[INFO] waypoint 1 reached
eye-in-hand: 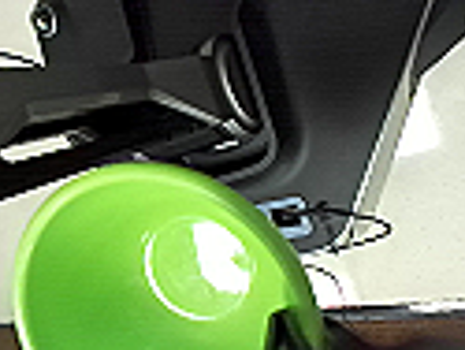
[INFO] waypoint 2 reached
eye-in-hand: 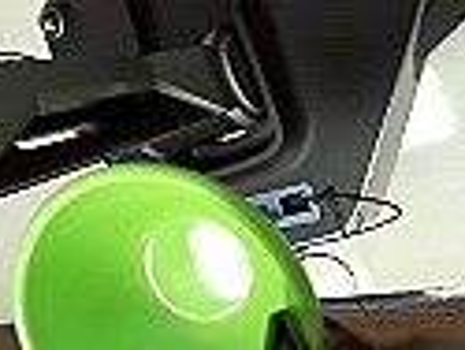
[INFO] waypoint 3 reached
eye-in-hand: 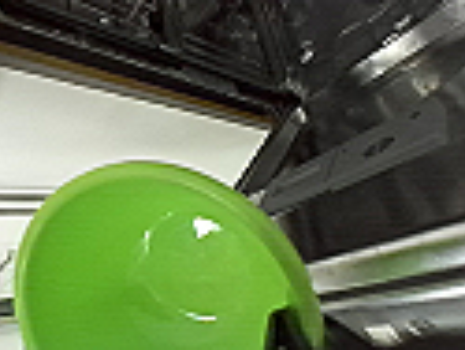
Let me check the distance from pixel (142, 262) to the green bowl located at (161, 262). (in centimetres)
1.0 centimetres
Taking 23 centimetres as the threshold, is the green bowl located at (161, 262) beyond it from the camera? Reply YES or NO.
NO
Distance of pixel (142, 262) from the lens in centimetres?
17.9 centimetres
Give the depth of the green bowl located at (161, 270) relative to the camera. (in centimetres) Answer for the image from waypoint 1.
17.6 centimetres
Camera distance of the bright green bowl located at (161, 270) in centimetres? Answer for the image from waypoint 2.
17.1 centimetres
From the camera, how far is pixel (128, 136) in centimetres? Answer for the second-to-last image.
32.6 centimetres
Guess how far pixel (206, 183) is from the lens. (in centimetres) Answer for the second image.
11.6 centimetres
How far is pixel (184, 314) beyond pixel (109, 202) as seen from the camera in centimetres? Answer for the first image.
2.5 centimetres
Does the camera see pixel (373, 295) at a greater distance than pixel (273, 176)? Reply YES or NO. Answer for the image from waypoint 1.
YES
